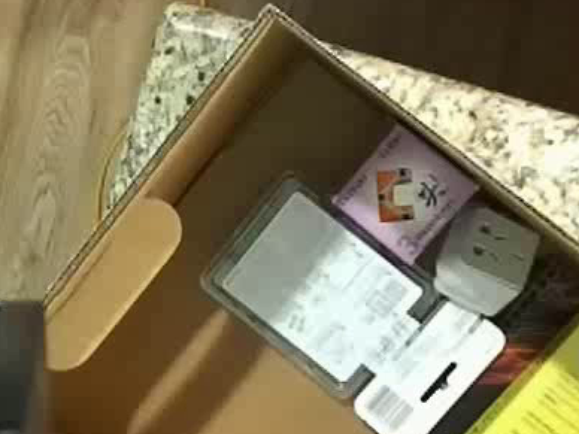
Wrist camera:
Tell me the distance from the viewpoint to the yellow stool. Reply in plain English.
This photo doesn't show any yellow stool.
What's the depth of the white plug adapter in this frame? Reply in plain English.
Along the camera's viewing axis, the white plug adapter is 67.2 centimetres out.
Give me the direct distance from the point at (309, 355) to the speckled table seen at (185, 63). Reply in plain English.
Measured point to point, the point at (309, 355) and the speckled table seen at (185, 63) are 20.6 centimetres apart.
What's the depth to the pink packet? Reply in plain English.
The estimated depth of the pink packet from the camera is 65.8 centimetres.
